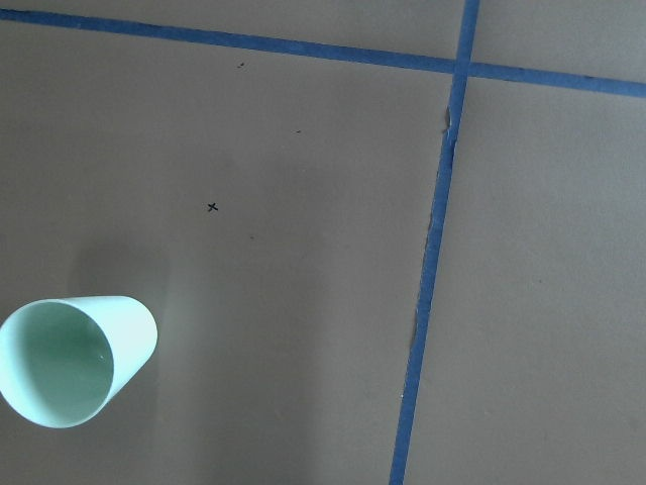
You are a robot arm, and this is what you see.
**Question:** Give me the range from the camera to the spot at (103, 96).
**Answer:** 13.8 inches.

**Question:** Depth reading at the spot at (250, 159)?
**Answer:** 13.6 inches.

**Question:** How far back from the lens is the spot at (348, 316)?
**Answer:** 13.5 inches.

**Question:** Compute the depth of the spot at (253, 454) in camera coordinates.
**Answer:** 13.9 inches.

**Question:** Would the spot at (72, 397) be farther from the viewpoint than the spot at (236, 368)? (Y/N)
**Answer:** N.

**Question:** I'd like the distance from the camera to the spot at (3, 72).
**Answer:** 14.0 inches.

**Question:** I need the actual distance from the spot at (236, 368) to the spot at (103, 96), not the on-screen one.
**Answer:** 9.0 inches.

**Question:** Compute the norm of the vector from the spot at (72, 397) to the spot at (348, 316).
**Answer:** 7.6 inches.

